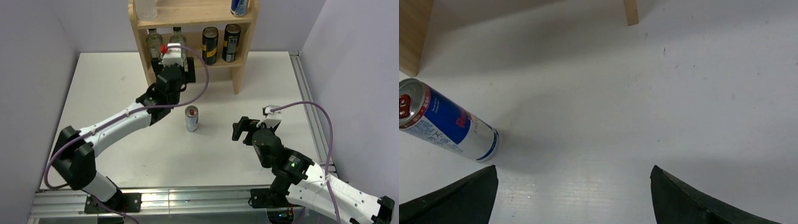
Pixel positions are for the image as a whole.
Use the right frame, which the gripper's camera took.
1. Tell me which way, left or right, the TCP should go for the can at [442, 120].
Left
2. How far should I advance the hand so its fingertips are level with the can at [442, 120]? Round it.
~11 centimetres
